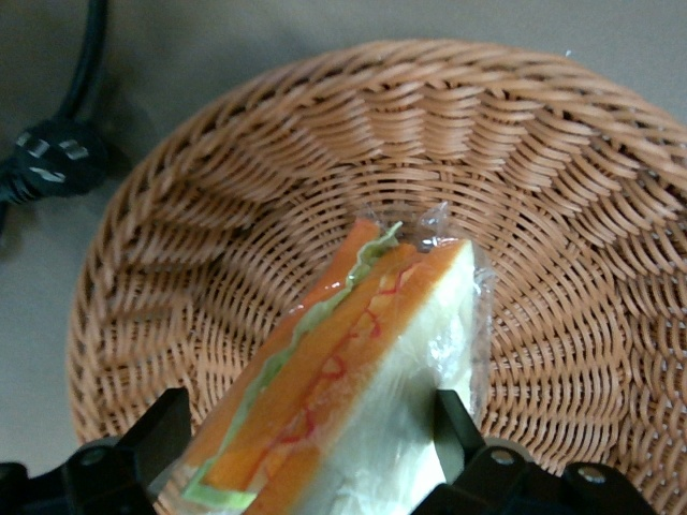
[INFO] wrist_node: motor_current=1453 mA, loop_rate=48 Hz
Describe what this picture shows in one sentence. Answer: A black two-jawed gripper is positioned around a plastic-wrapped, hot-dog-style sandwich in a round woven basket, with a black cable and connector on the grey surface beside it.
What's the depth to the sandwich @ <355, 377>? Answer: about 0.126 m
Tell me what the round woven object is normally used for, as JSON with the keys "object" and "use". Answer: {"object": "woven basket", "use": "holding, carrying or serving items such as bread or fruit"}
What two moves in the plane at right angles to the fingers would put the TCP in line with the sandwich @ <355, 377>? Answer: right: 0.015 m; up: 0.024 m
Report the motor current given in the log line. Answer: The motor current is 1453 mA.
